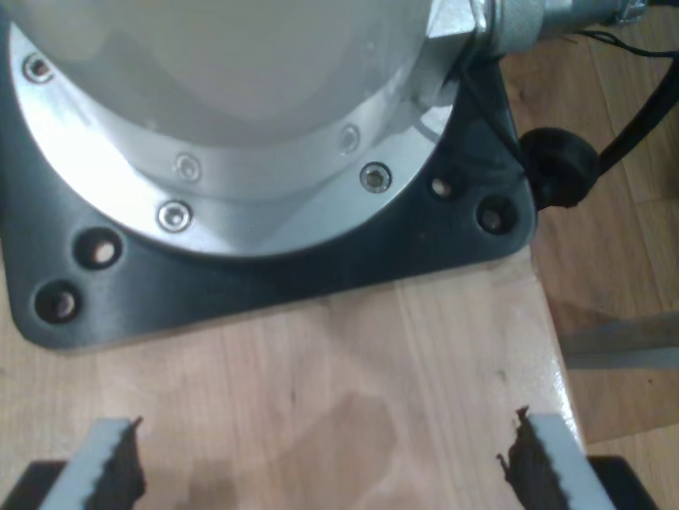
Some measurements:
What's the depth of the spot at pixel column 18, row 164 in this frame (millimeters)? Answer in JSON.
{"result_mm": 177}
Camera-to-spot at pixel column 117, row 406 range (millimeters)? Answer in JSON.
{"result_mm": 175}
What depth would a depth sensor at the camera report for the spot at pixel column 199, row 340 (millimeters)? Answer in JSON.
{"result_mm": 180}
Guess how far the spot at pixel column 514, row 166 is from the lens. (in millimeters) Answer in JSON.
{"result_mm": 189}
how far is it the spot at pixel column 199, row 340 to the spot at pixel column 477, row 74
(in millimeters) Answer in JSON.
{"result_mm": 111}
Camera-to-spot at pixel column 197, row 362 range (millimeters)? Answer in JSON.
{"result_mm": 179}
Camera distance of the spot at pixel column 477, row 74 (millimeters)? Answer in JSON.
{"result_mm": 191}
